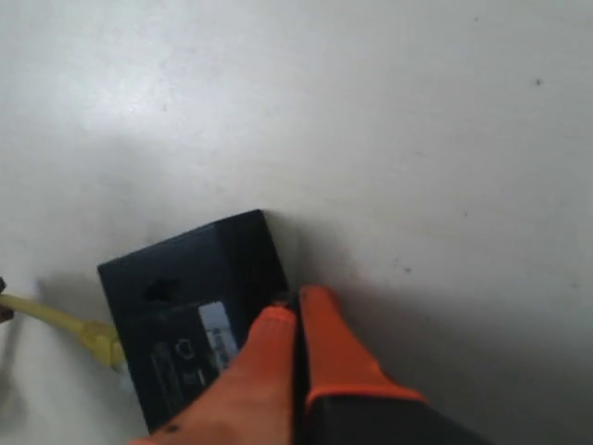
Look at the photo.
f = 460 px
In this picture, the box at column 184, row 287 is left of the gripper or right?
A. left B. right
A

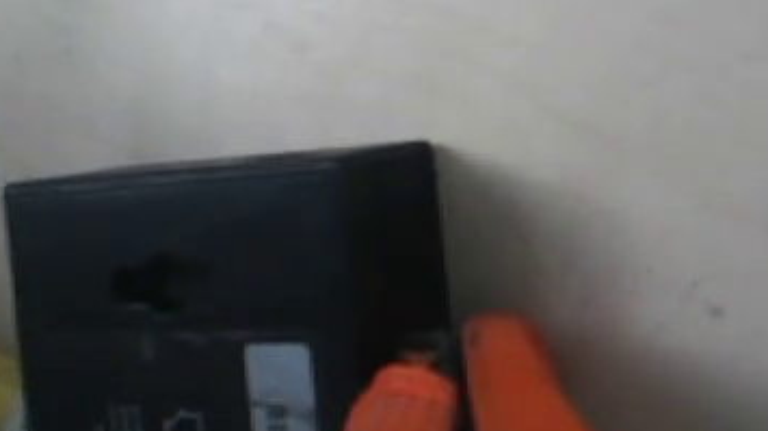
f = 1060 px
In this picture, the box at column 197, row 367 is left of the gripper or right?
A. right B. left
B

